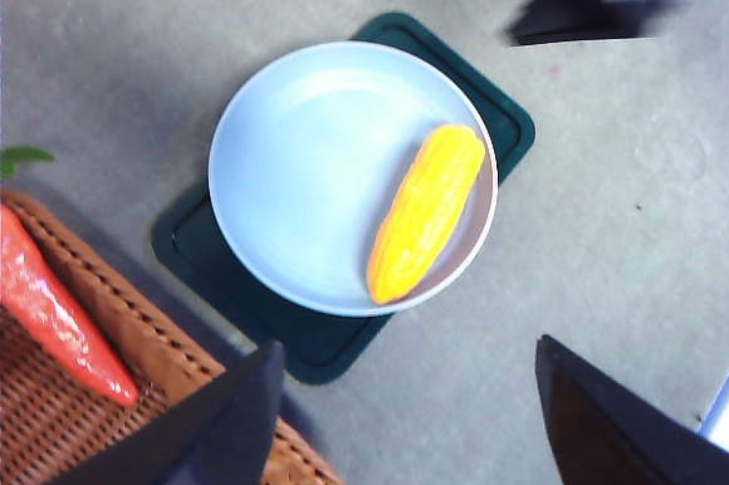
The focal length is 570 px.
Input: Could you tell me how far to the left or right the light-blue plate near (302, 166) is from the fingers, in inches?
Output: 3.3 inches to the left.
Input: Could you tell me how far to the left or right the corn is from the fingers, in inches?
Output: 0.4 inches to the right.
Input: Could you tell me how far to the left or right the wicker basket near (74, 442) is from the fingers, in inches?
Output: 8.1 inches to the left.
Input: Could you tell me how far to the left or right the red-orange carrot is from the fingers, in inches?
Output: 8.0 inches to the left.
Input: Could you tell me how far to the left or right the flat black tray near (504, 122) is from the fingers, in inches?
Output: 2.9 inches to the right.
Input: Is the light-blue plate beyond where the jaws end up after a 8 inches advance along their pointing direction? Write 1 for yes and 0 for no.
Output: 1
Input: Looking down the gripper's axis, how far ahead of the tips is the corn, in inches?
Output: 10.5 inches.
Input: By how much should the gripper move forward to bring its tips level with the wicker basket, in inches?
Output: 6.8 inches.
